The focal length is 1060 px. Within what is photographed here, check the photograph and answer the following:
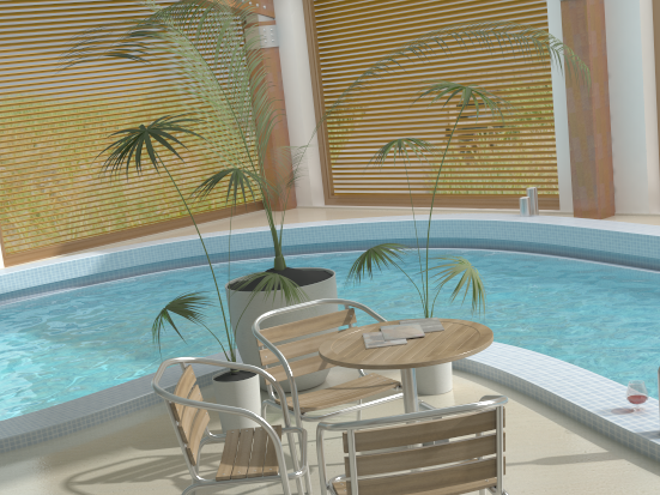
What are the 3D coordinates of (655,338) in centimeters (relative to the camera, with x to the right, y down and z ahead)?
(224, 63, 745)

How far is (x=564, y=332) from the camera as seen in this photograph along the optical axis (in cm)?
785

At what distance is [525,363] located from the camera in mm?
6008

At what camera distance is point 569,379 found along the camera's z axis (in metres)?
5.64

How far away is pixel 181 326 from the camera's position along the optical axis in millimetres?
9412

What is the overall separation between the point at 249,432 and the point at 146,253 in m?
8.04

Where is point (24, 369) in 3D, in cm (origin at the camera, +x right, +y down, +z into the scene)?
(-248, 99, 847)

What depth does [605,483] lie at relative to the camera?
14.6ft

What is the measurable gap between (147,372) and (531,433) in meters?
3.70

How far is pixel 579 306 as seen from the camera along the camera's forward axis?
28.2ft

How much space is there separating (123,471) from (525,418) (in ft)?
6.62

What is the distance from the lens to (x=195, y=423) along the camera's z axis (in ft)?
13.9

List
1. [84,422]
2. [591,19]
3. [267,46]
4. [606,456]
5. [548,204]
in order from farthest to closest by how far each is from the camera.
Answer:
[267,46] > [548,204] > [591,19] > [84,422] > [606,456]

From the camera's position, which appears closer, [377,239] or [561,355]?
[561,355]

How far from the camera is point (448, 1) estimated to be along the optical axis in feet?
42.2

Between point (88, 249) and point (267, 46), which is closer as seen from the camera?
point (88, 249)

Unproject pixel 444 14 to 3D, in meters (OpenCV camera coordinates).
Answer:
(1.36, -2.76, 12.94)

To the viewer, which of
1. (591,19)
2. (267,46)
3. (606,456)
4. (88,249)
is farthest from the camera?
(267,46)

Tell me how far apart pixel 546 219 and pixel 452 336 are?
6823 mm

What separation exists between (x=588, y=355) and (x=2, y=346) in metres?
5.16

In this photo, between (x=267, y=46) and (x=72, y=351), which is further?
(x=267, y=46)

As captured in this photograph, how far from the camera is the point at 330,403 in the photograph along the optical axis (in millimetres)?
4758

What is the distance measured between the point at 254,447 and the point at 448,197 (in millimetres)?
9079
